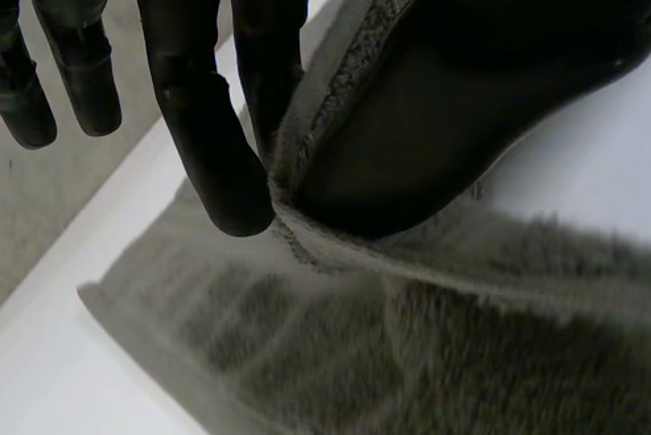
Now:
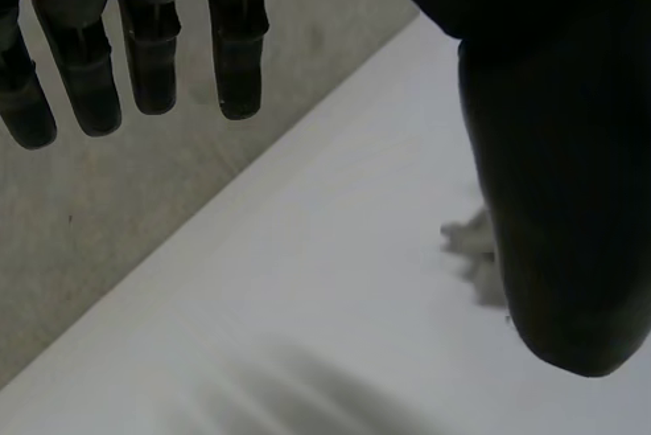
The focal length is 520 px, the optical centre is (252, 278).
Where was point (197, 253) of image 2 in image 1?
[136, 180]
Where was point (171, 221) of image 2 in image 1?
[114, 153]
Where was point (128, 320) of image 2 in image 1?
[76, 255]
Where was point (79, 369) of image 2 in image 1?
[34, 307]
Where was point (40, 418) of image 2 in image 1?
[1, 356]
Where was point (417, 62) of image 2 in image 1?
out of view
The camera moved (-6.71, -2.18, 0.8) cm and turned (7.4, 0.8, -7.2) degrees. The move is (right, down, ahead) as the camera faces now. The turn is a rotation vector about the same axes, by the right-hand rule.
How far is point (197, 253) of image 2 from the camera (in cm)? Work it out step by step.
In image 1: (136, 180)
Lens distortion: small
Corrected for the turn = (136, 180) rotated by (-7.4, -0.8, 7.2) degrees = (139, 234)
Disparity in x = 139 - 197 = -58 px
Pixels from centre = 139 - 252 = -113 px
Depth = (focal length · move right - pixels from centre · move ahead) / disparity = (520 · (-6.71) - (-113) · 0.8) / (-58) = (-3489.2 - (-90.4)) / (-58) = -3398.8 / (-58) = 58.6 cm
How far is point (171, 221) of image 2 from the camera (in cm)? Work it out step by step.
In image 1: (114, 153)
Lens distortion: small
Corrected for the turn = (114, 153) rotated by (-7.4, -0.8, 7.2) degrees = (122, 206)
Disparity in x = 122 - 171 = -49 px
Pixels from centre = 122 - 252 = -130 px
Depth = (focal length · move right - pixels from centre · move ahead) / disparity = (520 · (-6.71) - (-130) · 0.8) / (-49) = (-3489.2 - (-104)) / (-49) = -3385.2 / (-49) = 69.1 cm
